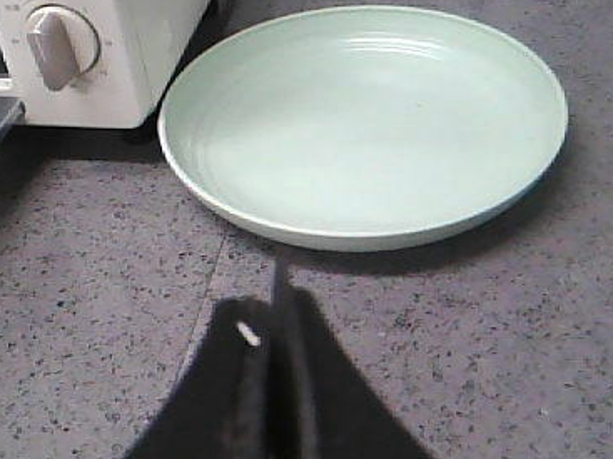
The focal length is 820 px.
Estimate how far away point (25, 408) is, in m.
0.313
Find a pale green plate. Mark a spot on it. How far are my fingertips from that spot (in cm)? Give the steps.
Where the fingertips would meet: at (273, 359), depth ≈ 11.7 cm
Pale green plate: at (351, 127), depth ≈ 42.6 cm
Forward = object depth - fingertip depth = 42.6 - 11.7 = 30.9 cm
Right of the fingertips ≈ 4.9 cm
Down from the fingertips ≈ -3.5 cm
Distance = √(forward² + right² + down²) = √(30.9² + 4.9² + (-3.5)²) = 31.5 cm
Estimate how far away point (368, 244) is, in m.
0.332
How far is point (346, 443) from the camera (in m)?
0.076
